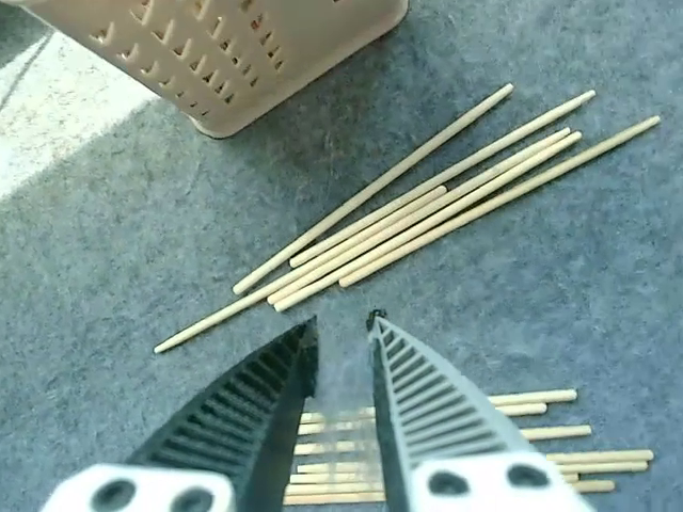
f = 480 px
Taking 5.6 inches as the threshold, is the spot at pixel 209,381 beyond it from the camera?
Yes
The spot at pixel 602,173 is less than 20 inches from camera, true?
Yes
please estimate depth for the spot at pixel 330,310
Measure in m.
0.276 metres
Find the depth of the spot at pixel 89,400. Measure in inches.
11.4 inches
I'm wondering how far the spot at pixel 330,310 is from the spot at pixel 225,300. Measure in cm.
6.2 centimetres
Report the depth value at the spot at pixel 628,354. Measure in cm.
26.0 centimetres
